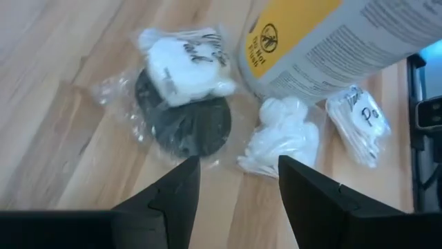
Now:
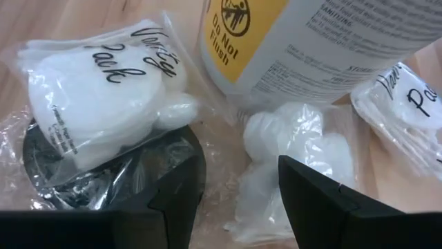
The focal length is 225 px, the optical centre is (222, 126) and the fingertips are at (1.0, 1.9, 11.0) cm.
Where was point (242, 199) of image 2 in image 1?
[250, 143]
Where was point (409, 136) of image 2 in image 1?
[357, 136]
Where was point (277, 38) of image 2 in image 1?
[289, 59]
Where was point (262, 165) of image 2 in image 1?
[267, 128]
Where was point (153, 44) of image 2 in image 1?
[216, 45]
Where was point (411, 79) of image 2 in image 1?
[367, 101]
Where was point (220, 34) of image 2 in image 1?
[256, 49]
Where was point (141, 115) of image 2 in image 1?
[207, 84]
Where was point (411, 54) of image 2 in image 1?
[360, 82]
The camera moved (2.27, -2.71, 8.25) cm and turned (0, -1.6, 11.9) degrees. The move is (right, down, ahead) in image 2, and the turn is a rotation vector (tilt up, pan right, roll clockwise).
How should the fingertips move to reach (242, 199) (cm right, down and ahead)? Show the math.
Match in image 1: (250, 143)
Lens distortion: small
With the camera's turn undone = (250, 143) rotated by (0, 1.6, -11.9) degrees = (259, 136)
Shift in y = 136 - 199 = -63 px
Pixels from centre = 136 - 126 = 10 px
Depth = (focal length · move down - pixels from centre · move ahead) / shift = (225 · (-2.71) - 10 · 8.25) / (-63) = (-609.75 - 82.5) / (-63) = -692.25 / (-63) = 11.0 cm
Right of the camera = (x - centre x) · depth / focal length = (242 - 222) · 11.0 / 225 = 1.0 cm
Down from the camera = (y - centre y) · depth / focal length = (199 - 126) · 11.0 / 225 = 3.6 cm
Offset = (right, down, depth) - fingertips = (1.0, 3.6, 11.0) - (1.0, 1.9, 11.0) = (0.0, 1.7, 0.0) cm
Would the fingertips close on that exact spot? maybe
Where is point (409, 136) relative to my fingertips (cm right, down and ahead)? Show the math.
Match in image 1: (357, 136)
Lens distortion: small
With the camera's turn undone = (357, 136) rotated by (0, 1.6, -11.9) degrees = (365, 107)
Shift in x = 365 - 409 = -44 px
Pixels from centre = 365 - 222 = 143 px
Depth = (focal length · move right - pixels from centre · move ahead) / shift = (225 · 2.27 - 143 · 8.25) / (-44) = (510.75 - 1179.75) / (-44) = -669 / (-44) = 15.2 cm
Right of the camera ≈ 12.8 cm
Down from the camera ≈ 0.7 cm
Offset = (right, down, depth) - fingertips = (12.8, 0.7, 15.2) - (1.0, 1.9, 11.0) = (11.8, -1.2, 4.2) cm
Would the fingertips close on that exact spot? no
